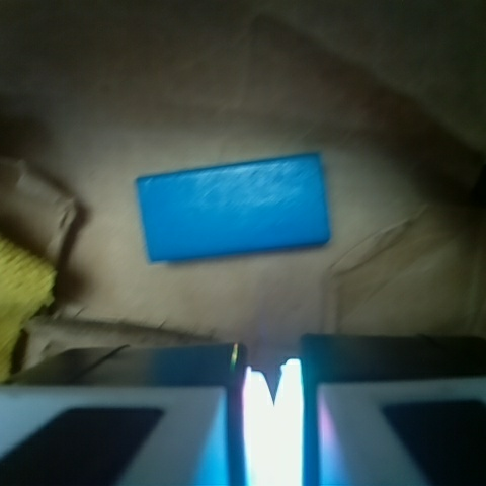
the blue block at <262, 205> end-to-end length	6.0 cm.
